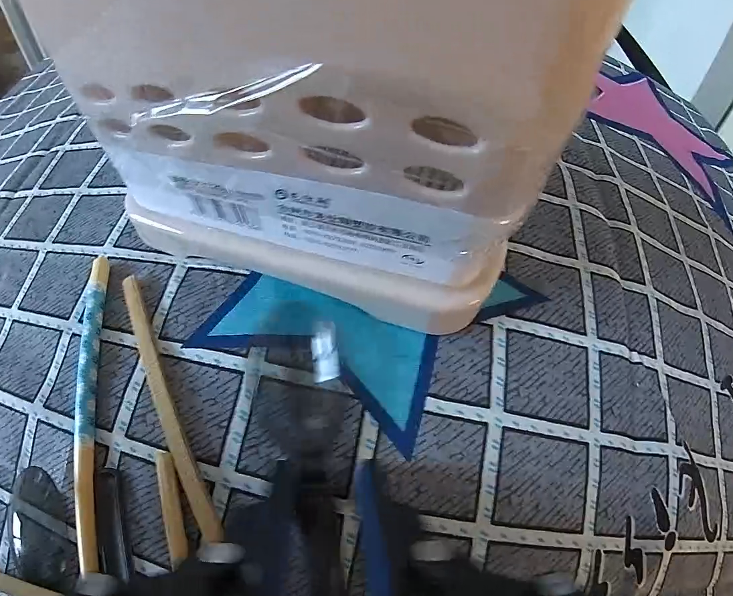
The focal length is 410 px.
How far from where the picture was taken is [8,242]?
0.163 metres

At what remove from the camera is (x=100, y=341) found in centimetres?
13.8

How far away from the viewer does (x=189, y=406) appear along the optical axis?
0.420ft

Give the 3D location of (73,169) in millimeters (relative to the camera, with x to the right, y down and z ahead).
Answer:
(-169, -86, 193)

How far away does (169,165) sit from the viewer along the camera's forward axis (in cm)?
11.5

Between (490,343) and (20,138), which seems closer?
(490,343)

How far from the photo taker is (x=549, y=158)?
8.7cm

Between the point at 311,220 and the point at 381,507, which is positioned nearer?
the point at 381,507

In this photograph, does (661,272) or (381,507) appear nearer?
(381,507)

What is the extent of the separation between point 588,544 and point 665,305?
12.5cm

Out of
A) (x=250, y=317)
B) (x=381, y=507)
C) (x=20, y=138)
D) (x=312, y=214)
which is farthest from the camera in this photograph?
(x=20, y=138)

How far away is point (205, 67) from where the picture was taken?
3.06 inches

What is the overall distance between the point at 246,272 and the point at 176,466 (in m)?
0.078

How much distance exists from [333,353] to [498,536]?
0.277 ft

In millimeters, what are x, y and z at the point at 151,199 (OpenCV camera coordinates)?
(-78, -40, 137)

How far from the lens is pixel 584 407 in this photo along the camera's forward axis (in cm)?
13.9

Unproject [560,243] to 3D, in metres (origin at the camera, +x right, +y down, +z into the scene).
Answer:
(0.092, -0.029, 0.180)

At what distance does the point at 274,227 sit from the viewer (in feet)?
0.423

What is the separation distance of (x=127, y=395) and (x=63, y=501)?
0.159ft

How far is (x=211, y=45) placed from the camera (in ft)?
0.236

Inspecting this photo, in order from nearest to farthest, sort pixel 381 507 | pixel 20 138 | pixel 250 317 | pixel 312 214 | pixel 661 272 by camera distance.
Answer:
1. pixel 381 507
2. pixel 312 214
3. pixel 250 317
4. pixel 661 272
5. pixel 20 138

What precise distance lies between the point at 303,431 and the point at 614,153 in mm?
262
